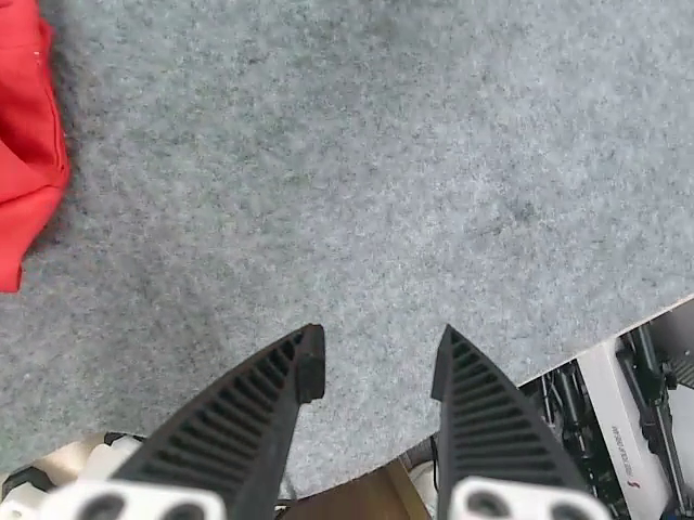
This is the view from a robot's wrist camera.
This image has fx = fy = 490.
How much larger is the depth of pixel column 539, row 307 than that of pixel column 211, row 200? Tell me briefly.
My estimate is 4.8 centimeters.
